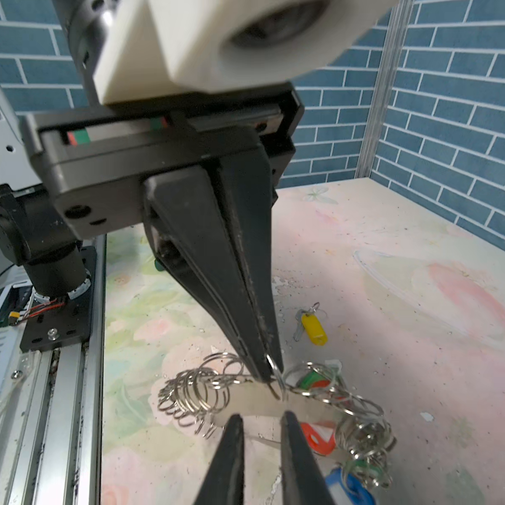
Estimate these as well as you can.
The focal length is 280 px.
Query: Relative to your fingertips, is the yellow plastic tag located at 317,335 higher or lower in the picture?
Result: higher
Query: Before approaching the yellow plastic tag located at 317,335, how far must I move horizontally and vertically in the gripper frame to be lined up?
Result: 3.1 in right and 5.9 in down
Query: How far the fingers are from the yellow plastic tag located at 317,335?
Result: 11.0 in
